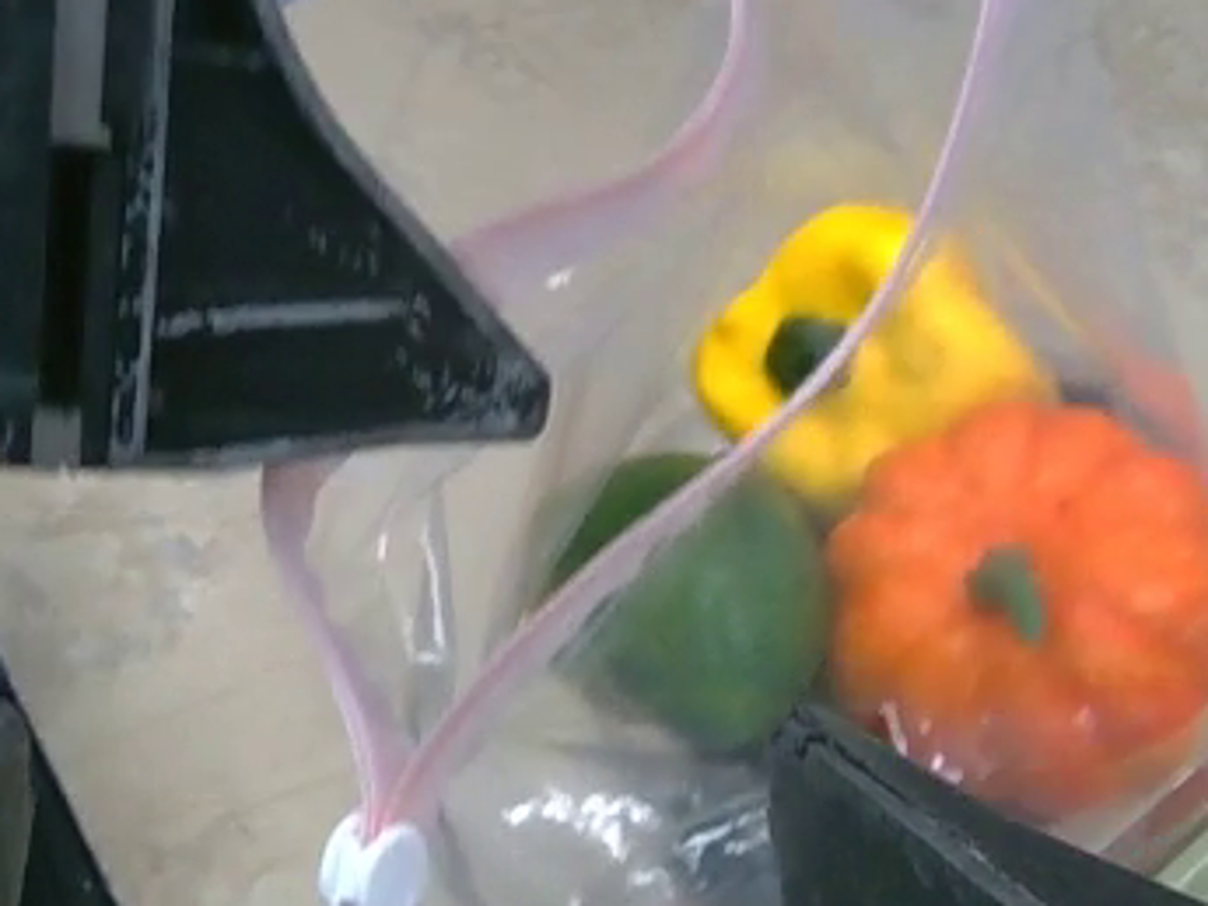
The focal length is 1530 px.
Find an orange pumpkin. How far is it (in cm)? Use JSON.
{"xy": [1041, 606], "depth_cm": 29.3}
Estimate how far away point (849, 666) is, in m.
0.314
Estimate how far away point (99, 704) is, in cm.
53.5
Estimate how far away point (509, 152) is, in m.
0.609
